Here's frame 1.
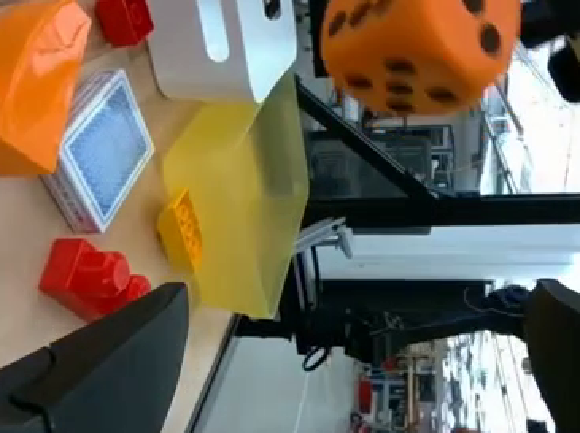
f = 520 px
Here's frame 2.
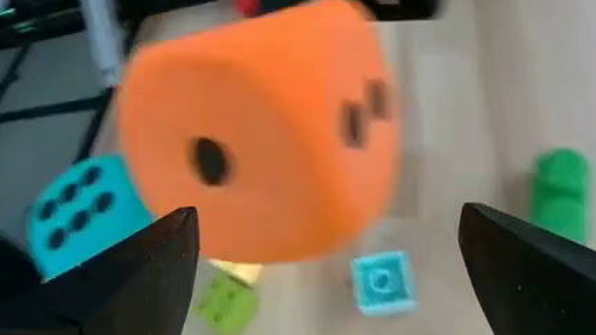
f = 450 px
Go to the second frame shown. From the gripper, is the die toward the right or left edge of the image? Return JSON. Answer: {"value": "left"}
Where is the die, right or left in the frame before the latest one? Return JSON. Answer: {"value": "right"}
